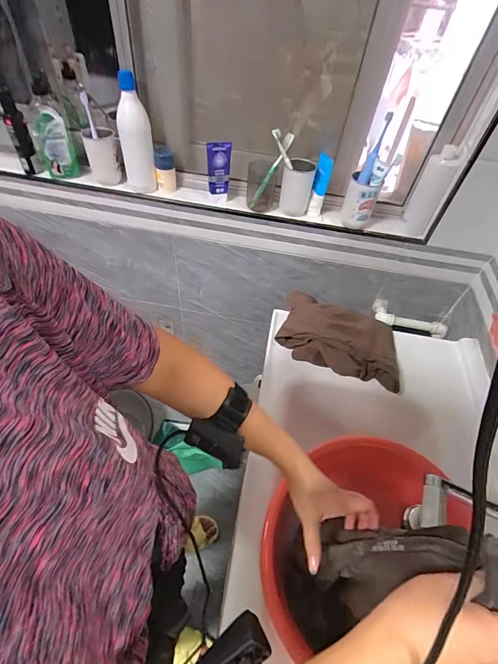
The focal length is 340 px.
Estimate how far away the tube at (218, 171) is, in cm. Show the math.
Opposite edges: (218, 142), (218, 195)
Real size ≈ 13.7 cm
Apparent size = 195 − 142 = 53 px
Depth = focal length × real size / apparent size = 340 × 13.7 / 53 = 87.9 cm
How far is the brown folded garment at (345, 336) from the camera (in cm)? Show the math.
Opposite edges: (275, 335), (400, 378)
Real size ≈ 31.7 cm
Apparent size = √((400 − 275)² + (378 − 335)²) = 132 px
Depth = focal length × real size / apparent size = 340 × 31.7 / 132 = 81.7 cm
